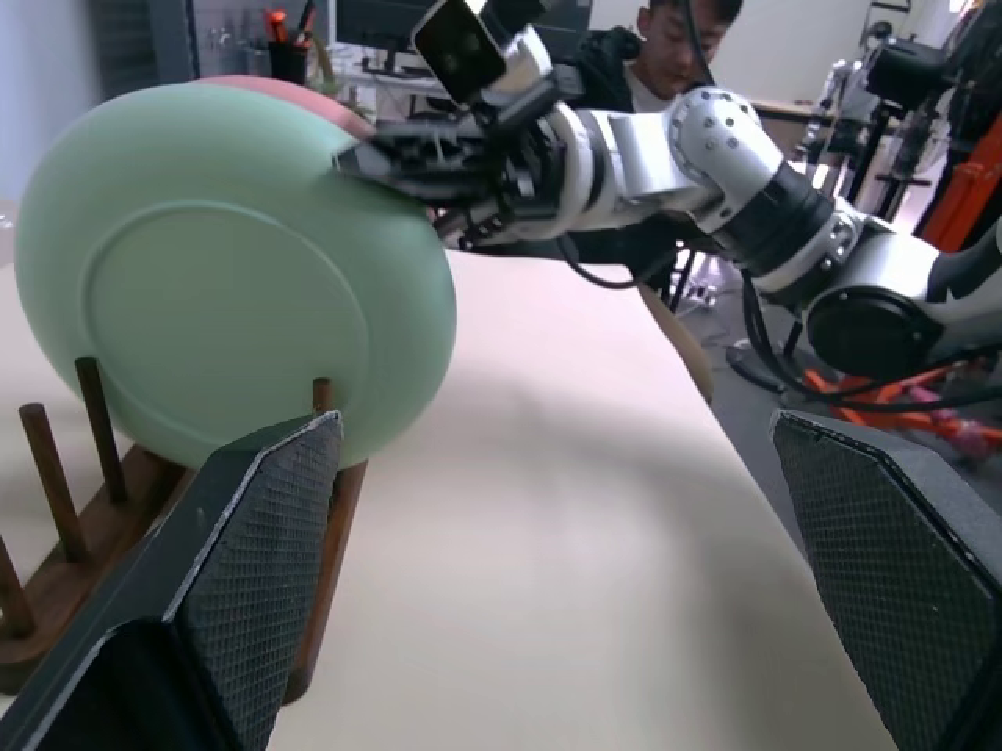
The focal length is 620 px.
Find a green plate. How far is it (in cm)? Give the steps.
Pixel: (196, 251)
Opposite edges: (74, 125), (389, 439)
Apparent size = √((389 − 74)² + (439 − 125)²) = 445 px
True size ≈ 17.7 cm
Distance = focal length × true size ÷ apparent size = 620 × 17.7 ÷ 445 = 24.7 cm
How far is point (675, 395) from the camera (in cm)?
49.5
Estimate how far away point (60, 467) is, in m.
0.239
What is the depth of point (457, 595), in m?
0.293
